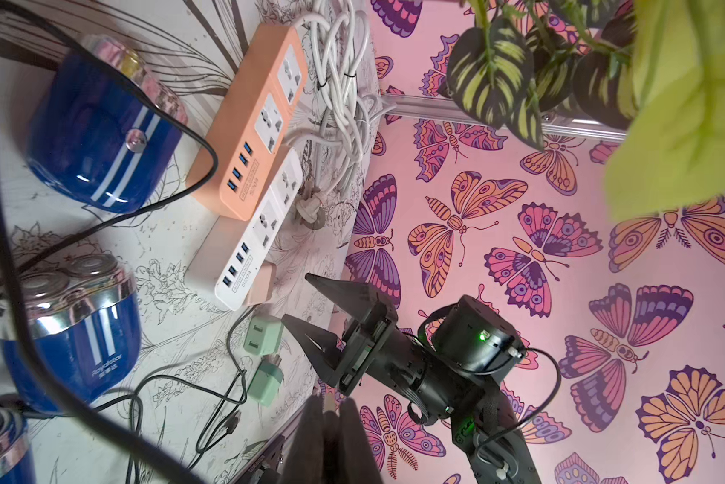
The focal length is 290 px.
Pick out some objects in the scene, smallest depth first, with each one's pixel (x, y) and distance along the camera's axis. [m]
- orange power strip: [248, 128]; 0.218 m
- white power strip: [226, 264]; 0.231 m
- green charger plug: [263, 337]; 0.339 m
- green charger plug: [265, 385]; 0.378 m
- white power cord: [348, 118]; 0.418 m

